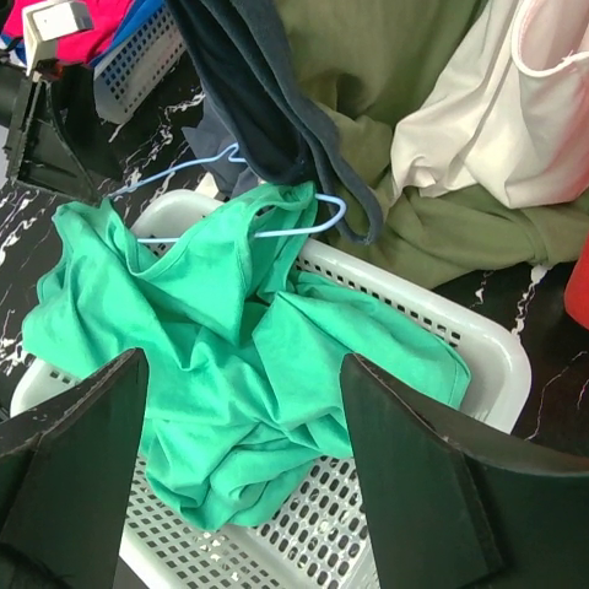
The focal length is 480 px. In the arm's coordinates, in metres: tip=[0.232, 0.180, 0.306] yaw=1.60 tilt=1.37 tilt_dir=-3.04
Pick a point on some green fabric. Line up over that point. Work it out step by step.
Green fabric: pixel (246, 336)
Where the gripper would land: (372, 479)
Error right in the picture ≈ -0.079 m
Error up in the picture ≈ 0.107 m
Picture right, in the arm's axes = (cos(yaw), sin(yaw)) = (cos(1.60), sin(1.60)) = (-0.029, 1.000)
Picture up, in the arm's axes = (-sin(yaw), cos(yaw)) = (-1.000, -0.029)
Move = error right × picture right + error up × picture up = -0.079 × (-0.029, 1.000) + 0.107 × (-1.000, -0.029) = (-0.105, -0.082) m
New position = tip + move = (0.232, 0.180) + (-0.105, -0.082) = (0.127, 0.098) m
Length of the move = √((-0.105)² + (-0.082)²) = 0.133 m
Lined up before moving (within 0.02 m)? 0.133 ≥ 0.02, so no
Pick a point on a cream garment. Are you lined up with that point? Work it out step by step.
Cream garment: pixel (524, 115)
Where the gripper would land: (372, 479)
Error right in the picture ≈ 0.127 m
Error up in the picture ≈ 0.147 m
Picture right, in the arm's axes = (cos(yaw), sin(yaw)) = (cos(1.60), sin(1.60)) = (-0.029, 1.000)
Picture up, in the arm's axes = (-sin(yaw), cos(yaw)) = (-1.000, -0.029)
Move = error right × picture right + error up × picture up = 0.127 × (-0.029, 1.000) + 0.147 × (-1.000, -0.029) = (-0.151, 0.123) m
New position = tip + move = (0.232, 0.180) + (-0.151, 0.123) = (0.081, 0.303) m
Length of the move = √((-0.151)² + 0.123²) = 0.195 m
Lined up (within 0.02 m)? 0.195 ≥ 0.02, so no
